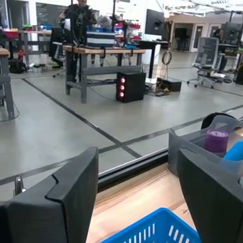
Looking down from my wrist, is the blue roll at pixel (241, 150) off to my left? No.
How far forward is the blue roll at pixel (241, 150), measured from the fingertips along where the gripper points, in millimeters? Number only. 243
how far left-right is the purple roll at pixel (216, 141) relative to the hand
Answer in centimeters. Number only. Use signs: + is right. 19.5
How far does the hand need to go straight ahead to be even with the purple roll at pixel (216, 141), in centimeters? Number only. 32.3
